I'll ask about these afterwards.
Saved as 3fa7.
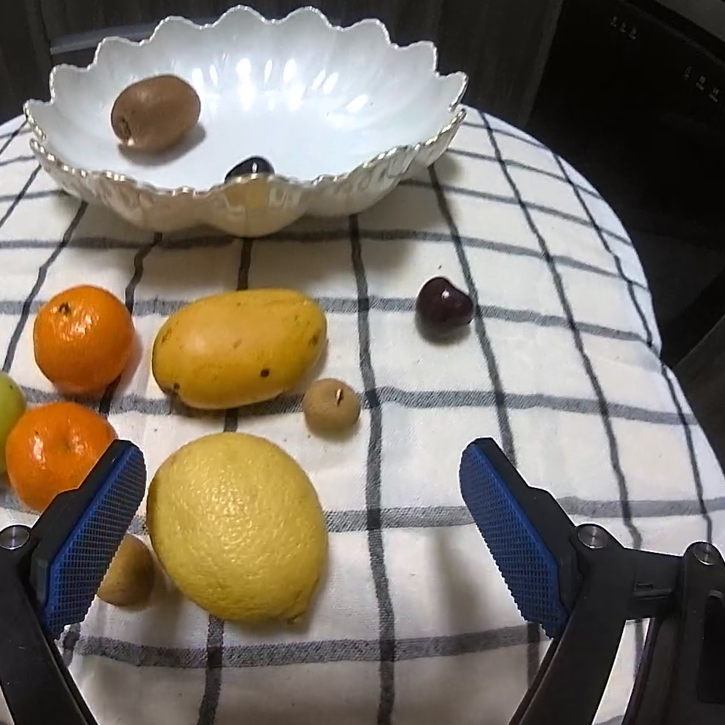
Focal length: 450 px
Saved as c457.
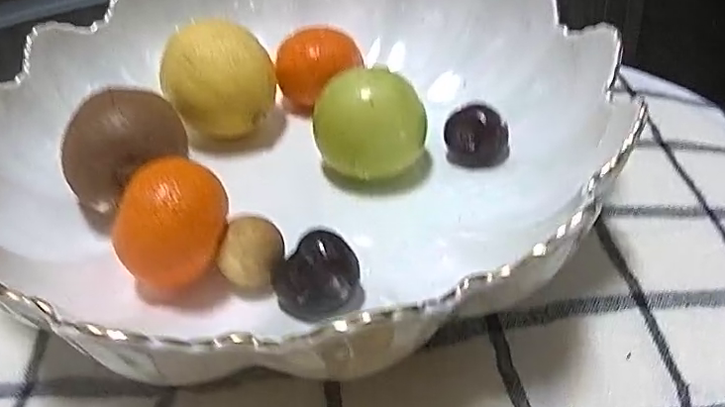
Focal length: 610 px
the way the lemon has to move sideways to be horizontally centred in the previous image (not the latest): right.
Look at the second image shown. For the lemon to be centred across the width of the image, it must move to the right.
